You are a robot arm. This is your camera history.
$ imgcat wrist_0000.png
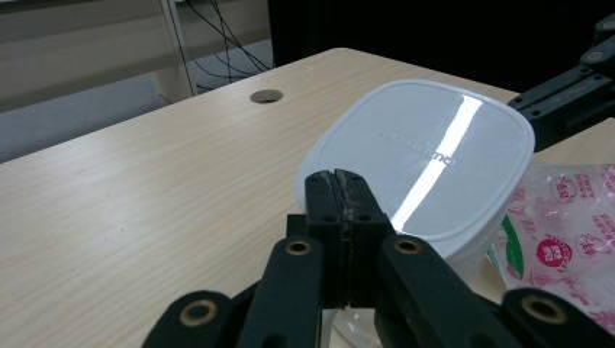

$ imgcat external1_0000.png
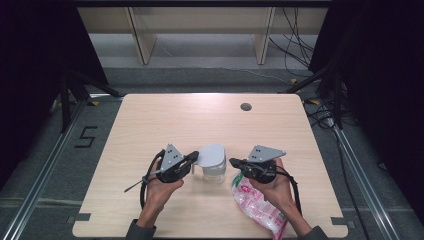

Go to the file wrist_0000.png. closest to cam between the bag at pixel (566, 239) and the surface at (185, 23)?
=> The bag at pixel (566, 239).
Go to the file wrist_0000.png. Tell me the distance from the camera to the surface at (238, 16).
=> It's 61.4 inches away.
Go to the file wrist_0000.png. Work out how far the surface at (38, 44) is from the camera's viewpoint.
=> It's 48.0 inches away.
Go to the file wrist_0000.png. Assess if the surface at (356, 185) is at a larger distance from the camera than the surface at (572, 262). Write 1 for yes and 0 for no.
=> 0
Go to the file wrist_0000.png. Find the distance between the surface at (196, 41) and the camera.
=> Roughly 59.7 inches.
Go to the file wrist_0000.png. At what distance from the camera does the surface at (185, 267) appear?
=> Around 9.2 inches.
